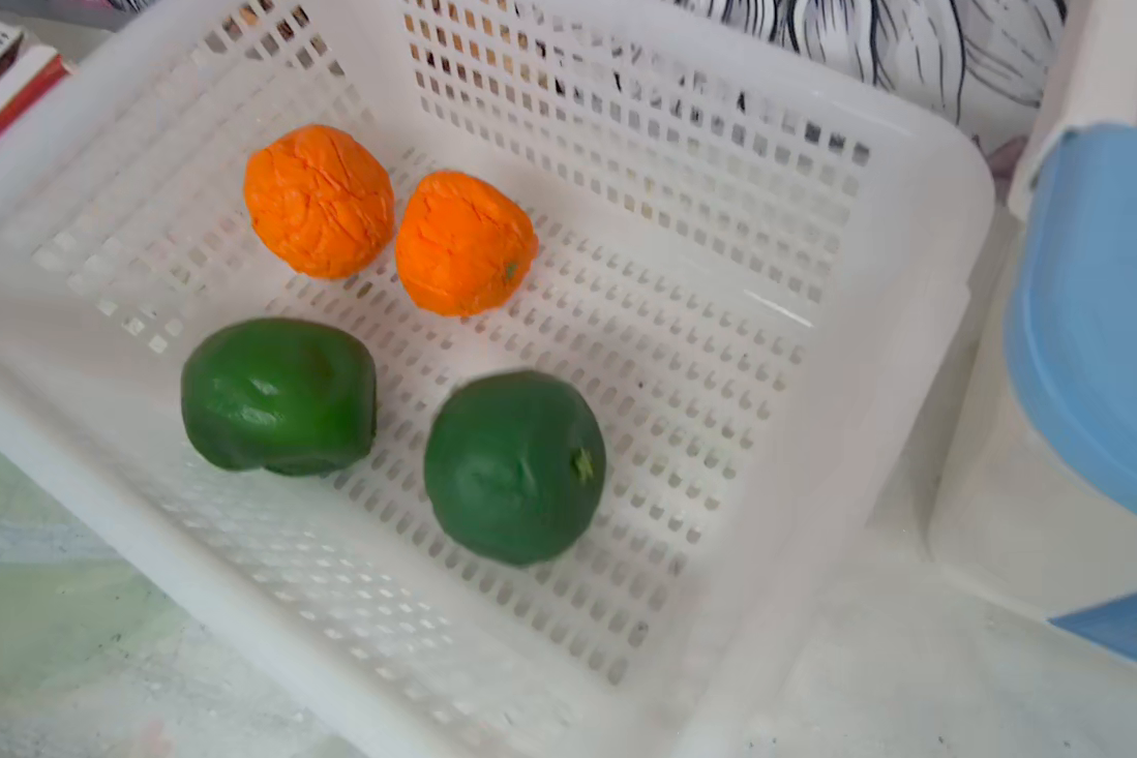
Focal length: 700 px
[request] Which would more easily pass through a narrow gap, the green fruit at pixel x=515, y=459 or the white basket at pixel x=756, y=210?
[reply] the green fruit
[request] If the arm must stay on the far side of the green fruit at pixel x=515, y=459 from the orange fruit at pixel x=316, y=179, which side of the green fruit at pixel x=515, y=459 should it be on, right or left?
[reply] right
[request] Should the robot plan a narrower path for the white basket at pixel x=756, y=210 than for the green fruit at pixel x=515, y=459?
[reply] no
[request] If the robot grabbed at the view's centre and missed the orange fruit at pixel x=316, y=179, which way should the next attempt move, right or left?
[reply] left
